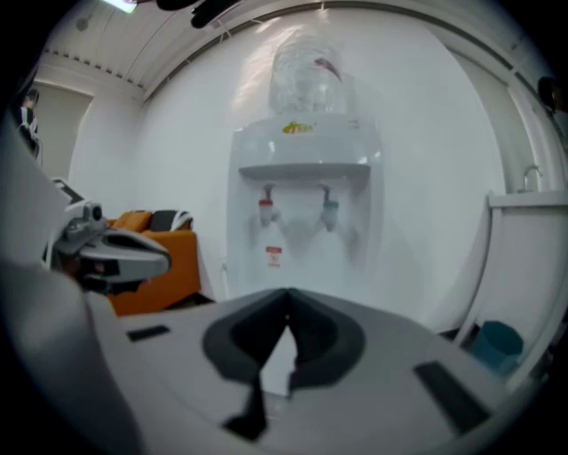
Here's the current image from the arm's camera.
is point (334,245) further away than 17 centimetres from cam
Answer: Yep
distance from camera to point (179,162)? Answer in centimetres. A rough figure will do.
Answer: Approx. 77 centimetres
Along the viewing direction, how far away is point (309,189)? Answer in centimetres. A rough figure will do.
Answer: Approx. 24 centimetres
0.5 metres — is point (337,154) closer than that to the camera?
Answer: Yep
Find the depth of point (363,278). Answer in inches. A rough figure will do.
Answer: Approx. 8 inches
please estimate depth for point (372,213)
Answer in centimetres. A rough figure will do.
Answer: Approx. 20 centimetres
